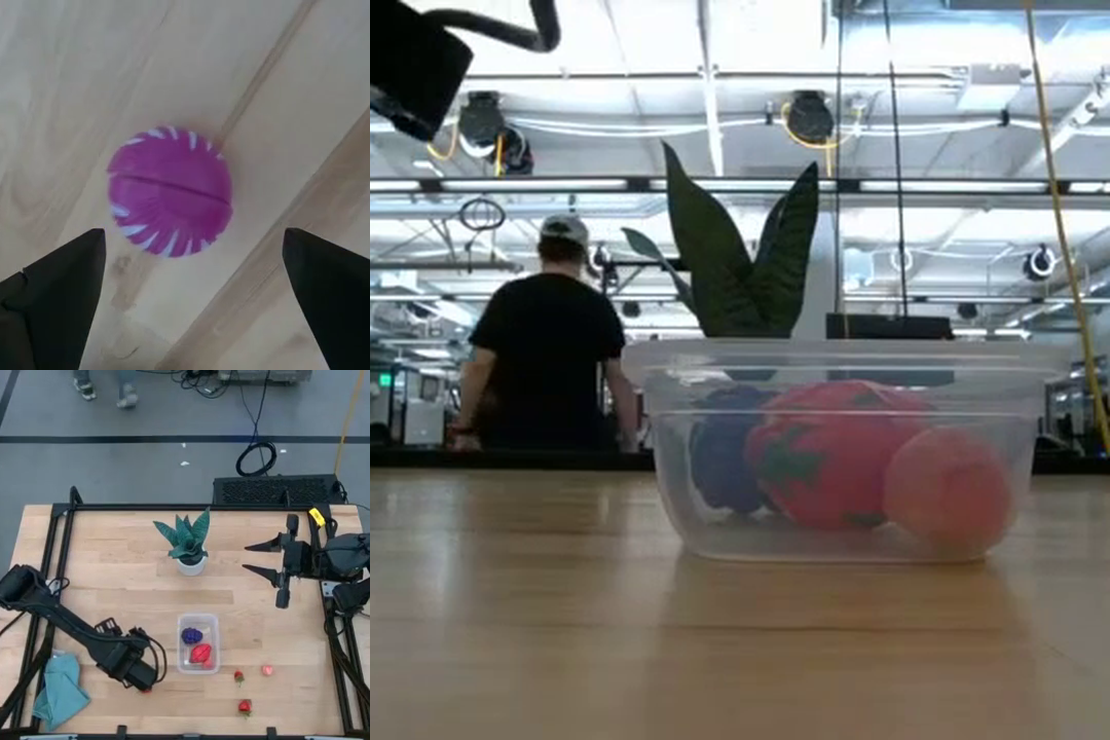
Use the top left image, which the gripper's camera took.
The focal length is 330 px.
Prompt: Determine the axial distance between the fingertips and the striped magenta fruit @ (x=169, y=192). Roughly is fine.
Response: 2 centimeters

